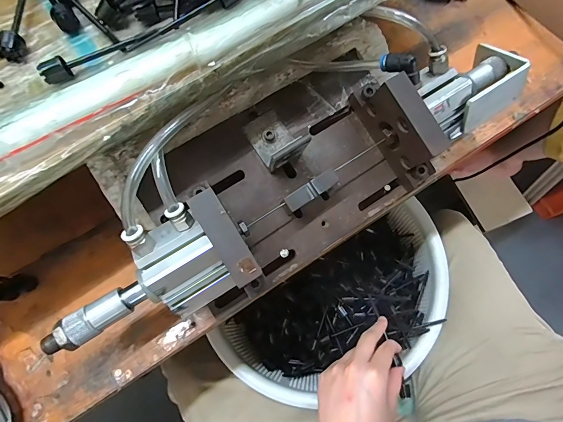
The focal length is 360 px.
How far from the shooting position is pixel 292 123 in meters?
0.33

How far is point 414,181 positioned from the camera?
12.54 inches

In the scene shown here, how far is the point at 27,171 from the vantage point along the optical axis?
23.2 centimetres

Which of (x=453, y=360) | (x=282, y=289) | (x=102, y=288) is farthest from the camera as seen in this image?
(x=282, y=289)

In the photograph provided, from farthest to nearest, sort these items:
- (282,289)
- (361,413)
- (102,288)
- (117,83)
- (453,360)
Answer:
1. (282,289)
2. (453,360)
3. (102,288)
4. (361,413)
5. (117,83)

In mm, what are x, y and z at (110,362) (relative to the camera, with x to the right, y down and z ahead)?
(-146, 131, 320)

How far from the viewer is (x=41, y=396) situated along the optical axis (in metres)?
0.32

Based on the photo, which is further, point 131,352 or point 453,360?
point 453,360

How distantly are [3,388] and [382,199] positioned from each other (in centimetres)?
36.4

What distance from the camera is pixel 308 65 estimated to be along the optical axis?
0.35m

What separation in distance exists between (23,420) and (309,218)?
289 millimetres

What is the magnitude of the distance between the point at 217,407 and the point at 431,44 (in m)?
0.47

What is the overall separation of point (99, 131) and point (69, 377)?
220mm

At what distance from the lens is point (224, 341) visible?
49.5 cm

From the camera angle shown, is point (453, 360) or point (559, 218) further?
point (559, 218)

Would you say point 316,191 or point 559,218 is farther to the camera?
point 559,218

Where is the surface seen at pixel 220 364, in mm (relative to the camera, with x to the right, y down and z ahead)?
(-79, 204, 483)

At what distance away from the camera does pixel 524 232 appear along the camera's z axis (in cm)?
109.6

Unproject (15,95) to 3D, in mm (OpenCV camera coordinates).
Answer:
(-180, -79, 253)

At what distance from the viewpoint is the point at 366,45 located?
36.8 centimetres

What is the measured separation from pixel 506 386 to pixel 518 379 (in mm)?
16

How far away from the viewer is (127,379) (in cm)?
31.5

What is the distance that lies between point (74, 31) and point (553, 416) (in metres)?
0.57
